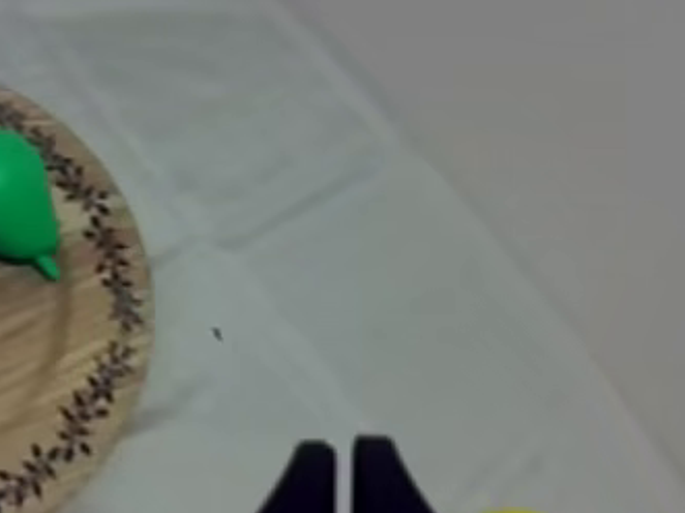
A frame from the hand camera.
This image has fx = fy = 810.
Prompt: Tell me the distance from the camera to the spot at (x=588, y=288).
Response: 59.8cm

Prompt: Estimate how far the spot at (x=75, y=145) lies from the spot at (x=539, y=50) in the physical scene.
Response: 33.2cm

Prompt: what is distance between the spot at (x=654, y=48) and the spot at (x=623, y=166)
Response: 9.0cm

